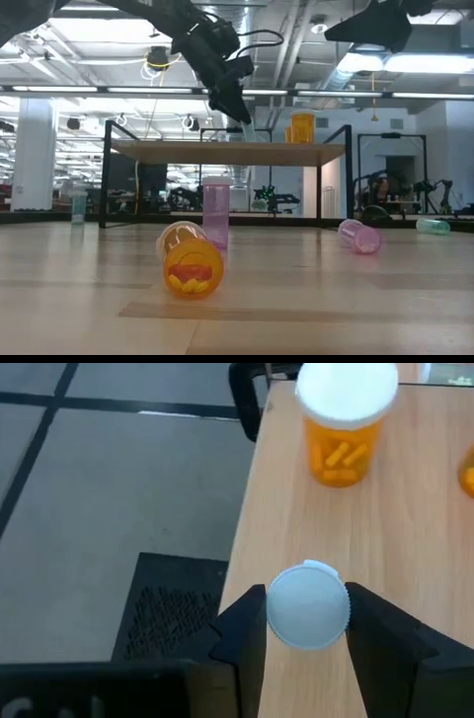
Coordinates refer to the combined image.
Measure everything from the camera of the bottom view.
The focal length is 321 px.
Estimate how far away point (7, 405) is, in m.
1.510
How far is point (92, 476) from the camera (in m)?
1.339
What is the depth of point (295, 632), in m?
0.101
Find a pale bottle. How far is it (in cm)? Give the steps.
Position in the image: (307, 606)
Edges: (288, 568), (327, 646)
Apparent size = √((327 − 288)² + (646 − 568)²) = 87 px
Actual size ≈ 2.7 cm
Depth = focal length × actual size / apparent size = 321 × 2.7 / 87 = 10.0 cm
